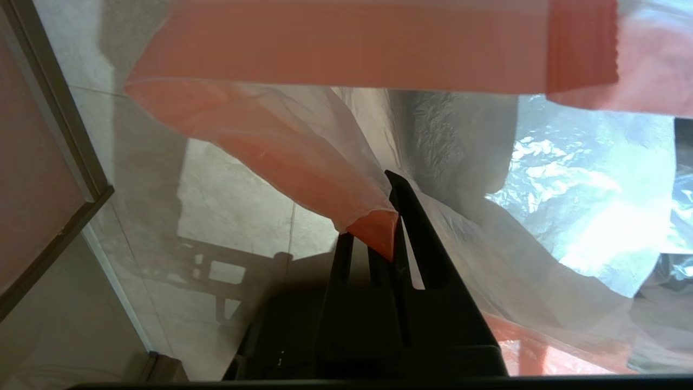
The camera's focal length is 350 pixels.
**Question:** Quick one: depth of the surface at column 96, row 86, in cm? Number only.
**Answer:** 46

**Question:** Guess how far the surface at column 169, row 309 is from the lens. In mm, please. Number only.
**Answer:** 788

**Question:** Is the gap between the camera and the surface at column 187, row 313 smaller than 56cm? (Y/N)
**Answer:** N

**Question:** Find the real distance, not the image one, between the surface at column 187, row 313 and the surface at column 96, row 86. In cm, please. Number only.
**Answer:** 51

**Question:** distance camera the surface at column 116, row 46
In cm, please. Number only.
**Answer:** 41

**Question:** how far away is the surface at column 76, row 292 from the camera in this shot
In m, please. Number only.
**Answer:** 0.66

